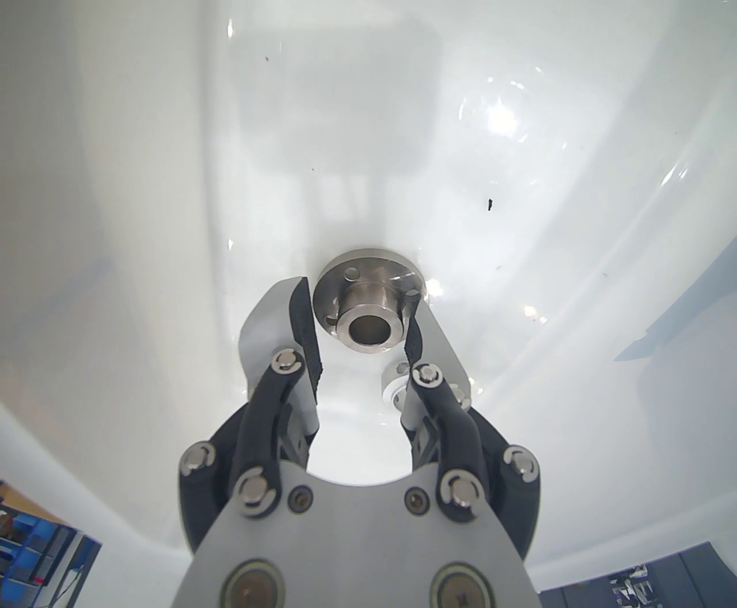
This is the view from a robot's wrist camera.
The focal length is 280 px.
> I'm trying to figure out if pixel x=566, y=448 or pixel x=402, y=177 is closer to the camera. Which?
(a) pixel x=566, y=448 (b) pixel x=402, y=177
(b) pixel x=402, y=177
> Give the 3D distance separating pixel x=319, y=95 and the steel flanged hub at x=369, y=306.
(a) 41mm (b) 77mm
(b) 77mm
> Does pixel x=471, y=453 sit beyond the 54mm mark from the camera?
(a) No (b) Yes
(b) Yes
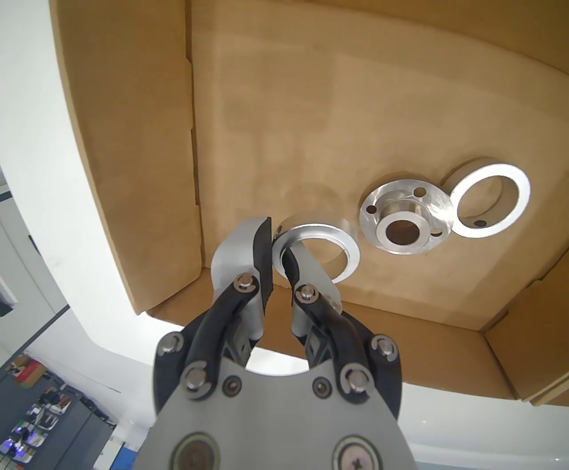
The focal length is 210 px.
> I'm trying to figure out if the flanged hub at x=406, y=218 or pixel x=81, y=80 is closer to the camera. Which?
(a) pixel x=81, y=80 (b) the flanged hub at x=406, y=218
(a) pixel x=81, y=80
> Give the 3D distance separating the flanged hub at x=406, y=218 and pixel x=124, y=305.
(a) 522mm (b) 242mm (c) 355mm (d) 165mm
(c) 355mm
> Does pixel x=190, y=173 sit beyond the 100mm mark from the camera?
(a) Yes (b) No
(a) Yes
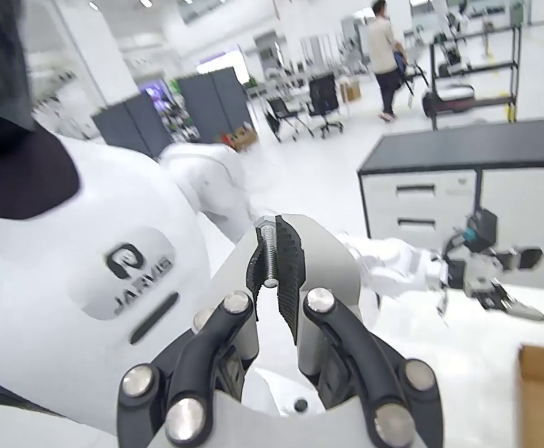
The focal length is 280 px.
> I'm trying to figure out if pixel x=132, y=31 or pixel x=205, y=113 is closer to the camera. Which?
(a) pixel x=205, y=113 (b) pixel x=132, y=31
(a) pixel x=205, y=113
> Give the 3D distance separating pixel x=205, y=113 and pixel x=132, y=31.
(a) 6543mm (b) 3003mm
(b) 3003mm
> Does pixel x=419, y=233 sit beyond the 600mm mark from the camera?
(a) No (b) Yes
(b) Yes
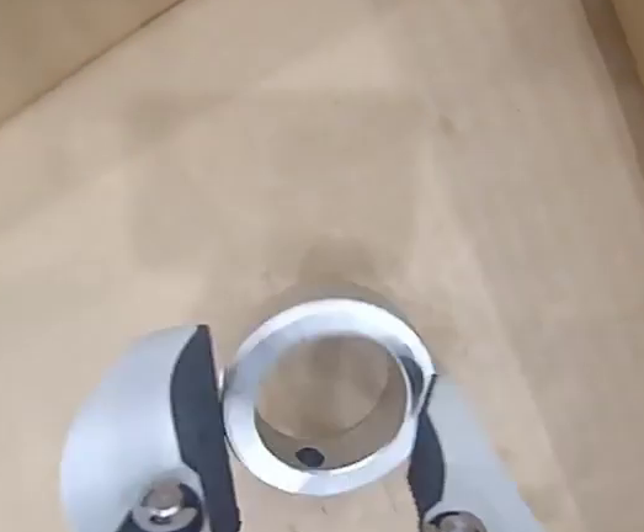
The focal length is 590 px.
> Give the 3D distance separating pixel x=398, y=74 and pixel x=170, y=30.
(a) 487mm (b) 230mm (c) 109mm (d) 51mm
(d) 51mm
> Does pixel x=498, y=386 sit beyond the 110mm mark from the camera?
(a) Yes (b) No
(a) Yes
